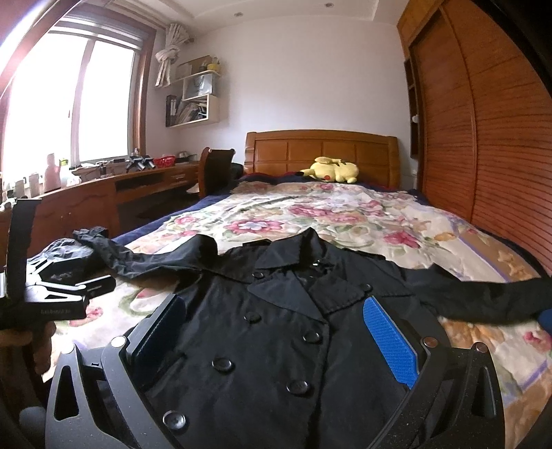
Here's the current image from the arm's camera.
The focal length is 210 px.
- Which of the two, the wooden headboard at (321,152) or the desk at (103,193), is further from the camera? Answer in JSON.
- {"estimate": "wooden headboard"}
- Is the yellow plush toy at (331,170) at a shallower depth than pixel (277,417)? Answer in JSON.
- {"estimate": false}
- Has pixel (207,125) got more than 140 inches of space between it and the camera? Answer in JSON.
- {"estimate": false}
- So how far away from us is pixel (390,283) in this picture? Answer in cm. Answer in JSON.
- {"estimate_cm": 33.9}
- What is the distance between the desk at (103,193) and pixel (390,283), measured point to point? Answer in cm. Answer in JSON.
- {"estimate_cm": 134.5}
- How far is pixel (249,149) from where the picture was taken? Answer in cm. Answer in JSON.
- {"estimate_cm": 191.4}
